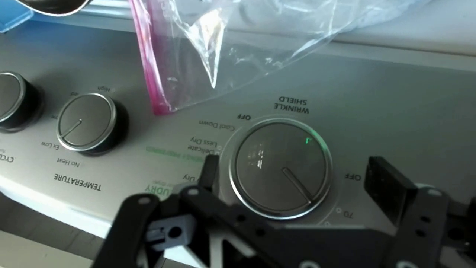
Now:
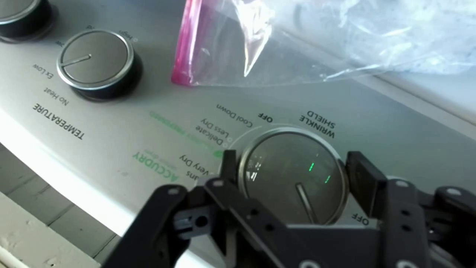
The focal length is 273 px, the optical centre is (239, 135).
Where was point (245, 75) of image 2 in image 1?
[213, 86]
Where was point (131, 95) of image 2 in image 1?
[126, 139]
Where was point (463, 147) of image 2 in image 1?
[432, 78]
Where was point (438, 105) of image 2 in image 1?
[399, 45]
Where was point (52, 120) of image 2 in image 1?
[72, 183]
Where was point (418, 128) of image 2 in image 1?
[384, 76]
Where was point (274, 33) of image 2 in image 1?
[224, 41]
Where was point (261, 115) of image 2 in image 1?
[239, 116]
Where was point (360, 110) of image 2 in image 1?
[326, 79]
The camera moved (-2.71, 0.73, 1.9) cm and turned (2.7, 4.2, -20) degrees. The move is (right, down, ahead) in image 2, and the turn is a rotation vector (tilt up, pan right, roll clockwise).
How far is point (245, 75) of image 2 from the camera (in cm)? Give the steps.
Match in image 1: (213, 86)
Lens distortion: small
Without the rotation = (213, 86) rotated by (-2.7, -4.2, 20) degrees = (210, 89)
Disparity in x = 210 − 245 = -35 px
Pixels from centre = 210 − 239 = -29 px
Depth = (focal length × move right − pixels from centre × move ahead) ÷ disparity = (273 × (-2.71) − (-29) × 1.9) ÷ (-35) = (-739.83 − (-55.1)) ÷ (-35) = -684.73 ÷ (-35) = 19.6 cm
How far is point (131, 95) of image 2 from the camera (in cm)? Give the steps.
Match in image 1: (126, 139)
Lens distortion: small
Without the rotation = (126, 139) rotated by (-2.7, -4.2, 20) degrees = (106, 108)
Disparity in x = 106 − 131 = -25 px
Pixels from centre = 106 − 239 = -133 px
Depth = (focal length × move right − pixels from centre × move ahead) ÷ disparity = (273 × (-2.71) − (-133) × 1.9) ÷ (-25) = (-739.83 − (-252.7)) ÷ (-25) = -487.13 ÷ (-25) = 19.5 cm
